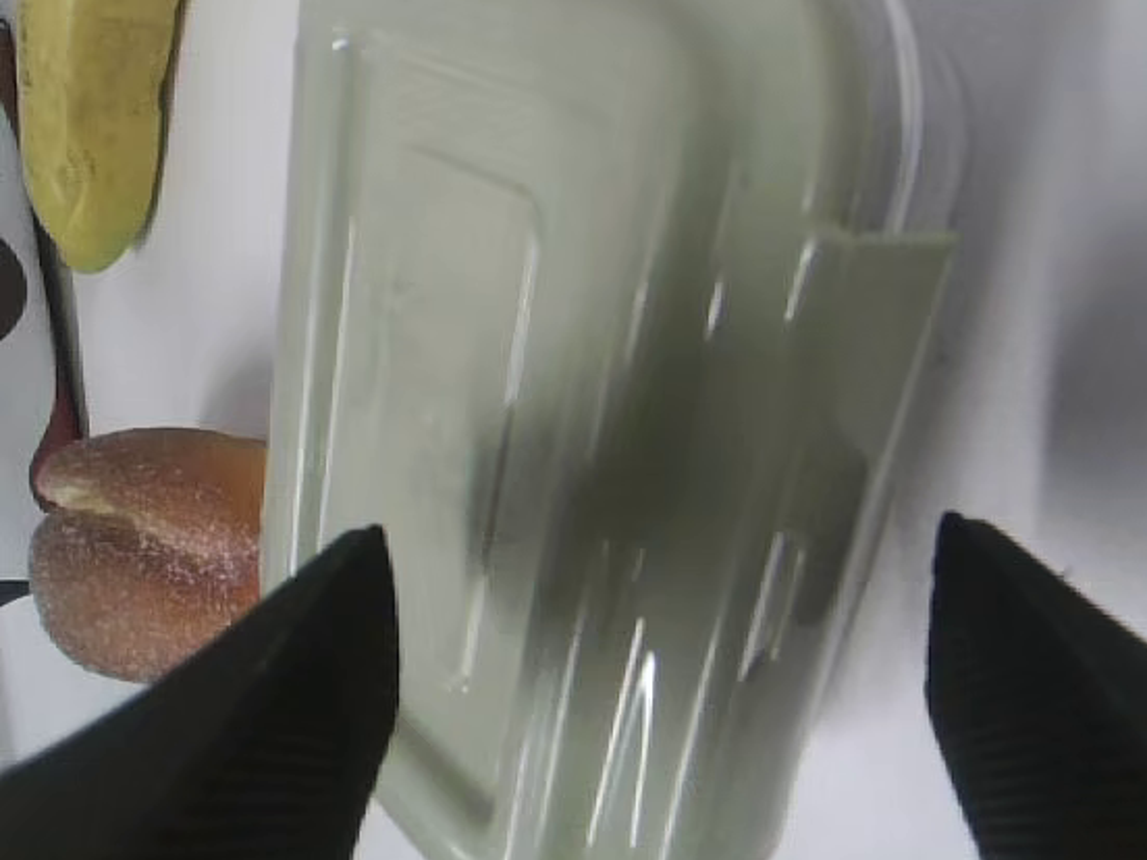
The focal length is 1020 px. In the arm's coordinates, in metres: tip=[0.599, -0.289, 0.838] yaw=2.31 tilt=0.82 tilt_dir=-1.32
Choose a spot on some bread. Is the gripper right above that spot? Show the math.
Bread: at (144, 539)
Spot straight below the gripper: (659, 590)
Gap right in the picture ≈ -0.168 m
Gap up in the picture ≈ -0.021 m (as if seen from straight overhead; perspective puts the point's pixel above the landing spot)
Picture right, in the arm's axes = (cos(yaw), sin(yaw)) = (cos(2.31), sin(2.31)) = (-0.674, 0.739)
Picture up, in the arm's axes = (-sin(yaw), cos(yaw)) = (-0.739, -0.674)
Move = gap right × picture right + gap up × picture up = -0.168 × (-0.674, 0.739) + (-0.021) × (-0.739, -0.674) = (0.129, -0.110) m
Goal = tip + move = (0.599, -0.289) + (0.129, -0.110) = (0.728, -0.399) m
Length of the move = √(0.129² + (-0.110)²) = 0.170 m
Lined up (within 0.02 m)? 0.170 ≥ 0.02, so no
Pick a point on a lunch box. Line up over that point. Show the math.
Lunch box: at (580, 395)
Spot straight below the gripper: (659, 590)
Gap right in the picture ≈ -0.002 m
Gap up in the picture ≈ 0.025 m
Picture right, in the arm's axes = (cos(yaw), sin(yaw)) = (cos(2.31), sin(2.31)) = (-0.674, 0.739)
Picture up, in the arm's axes = (-sin(yaw), cos(yaw)) = (-0.739, -0.674)
Move = gap right × picture right + gap up × picture up = -0.002 × (-0.674, 0.739) + 0.025 × (-0.739, -0.674) = (-0.017, -0.018) m
Goal = tip + move = (0.599, -0.289) + (-0.017, -0.018) = (0.582, -0.307) m
Length of the move = √((-0.017)² + (-0.018)²) = 0.025 m
Lined up already (within 0.02 m)? 0.025 ≥ 0.02, so no
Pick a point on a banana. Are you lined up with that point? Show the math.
Banana: at (94, 82)
Spot straight below the gripper: (659, 590)
Gap right in the picture ≈ -0.238 m
Gap up in the picture ≈ 0.097 m
Picture right, in the arm's axes = (cos(yaw), sin(yaw)) = (cos(2.31), sin(2.31)) = (-0.674, 0.739)
Picture up, in the arm's axes = (-sin(yaw), cos(yaw)) = (-0.739, -0.674)
Move = gap right × picture right + gap up × picture up = -0.238 × (-0.674, 0.739) + 0.097 × (-0.739, -0.674) = (0.089, -0.241) m
Goal = tip + move = (0.599, -0.289) + (0.089, -0.241) = (0.688, -0.530) m
Length of the move = √(0.089² + (-0.241)²) = 0.257 m
Lined up (within 0.02 m)? 0.257 ≥ 0.02, so no
